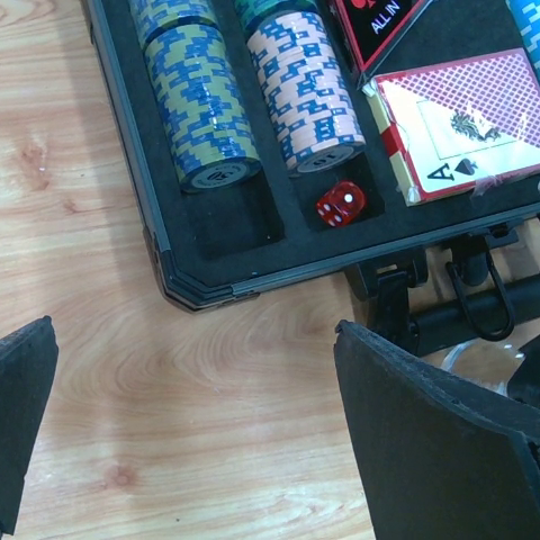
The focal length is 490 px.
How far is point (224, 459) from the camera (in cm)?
24.7
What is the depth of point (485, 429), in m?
0.07
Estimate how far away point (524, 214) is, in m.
0.24
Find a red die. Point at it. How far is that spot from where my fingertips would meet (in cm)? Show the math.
Where the fingertips would meet: pixel (195, 332), depth ≈ 14.9 cm
Red die: pixel (341, 205), depth ≈ 23.3 cm
Forward = object depth - fingertip depth = 23.3 - 14.9 = 8.4 cm
Right of the fingertips ≈ 6.9 cm
Down from the fingertips ≈ -5.1 cm
Straight-line distance = sqrt(forward^2 + right^2 + down^2) = sqrt(8.4^2 + 6.9^2 + (-5.1)^2) = 12.0 cm
